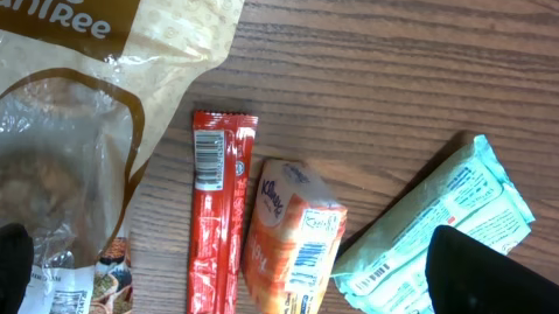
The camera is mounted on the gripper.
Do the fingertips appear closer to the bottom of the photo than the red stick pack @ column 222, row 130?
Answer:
yep
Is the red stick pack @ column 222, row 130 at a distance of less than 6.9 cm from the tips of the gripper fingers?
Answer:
nope
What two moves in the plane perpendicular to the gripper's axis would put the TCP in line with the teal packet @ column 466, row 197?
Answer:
14.4 cm right and 7.2 cm down
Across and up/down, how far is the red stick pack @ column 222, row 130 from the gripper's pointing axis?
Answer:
0.1 cm left and 2.3 cm down
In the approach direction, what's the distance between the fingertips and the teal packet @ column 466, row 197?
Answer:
10.8 cm
